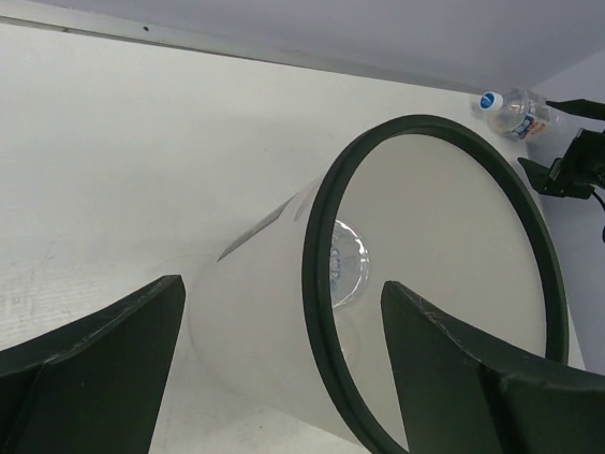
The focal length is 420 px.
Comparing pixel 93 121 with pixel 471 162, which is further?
pixel 93 121

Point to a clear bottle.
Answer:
[348,260]

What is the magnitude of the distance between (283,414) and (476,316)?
222mm

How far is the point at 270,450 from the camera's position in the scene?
0.40m

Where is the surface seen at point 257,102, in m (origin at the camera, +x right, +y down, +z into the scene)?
(-0.052, -0.145, 0.495)

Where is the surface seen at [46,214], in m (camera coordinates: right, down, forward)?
(-0.217, -0.011, 0.351)

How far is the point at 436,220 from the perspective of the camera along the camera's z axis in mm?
295

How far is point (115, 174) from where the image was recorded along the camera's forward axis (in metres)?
0.39

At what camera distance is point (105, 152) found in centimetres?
39.0

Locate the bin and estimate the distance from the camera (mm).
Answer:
(265, 321), 230 mm

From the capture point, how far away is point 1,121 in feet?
1.15

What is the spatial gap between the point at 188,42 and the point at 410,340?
464mm

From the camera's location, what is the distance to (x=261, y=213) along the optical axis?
1.513 feet

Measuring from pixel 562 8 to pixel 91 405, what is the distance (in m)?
0.74

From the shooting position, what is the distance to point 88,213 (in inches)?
14.52

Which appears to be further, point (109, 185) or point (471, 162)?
point (109, 185)

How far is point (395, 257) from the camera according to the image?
0.30 metres

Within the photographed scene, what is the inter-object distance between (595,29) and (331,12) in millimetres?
452

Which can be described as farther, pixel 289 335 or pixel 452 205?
pixel 452 205
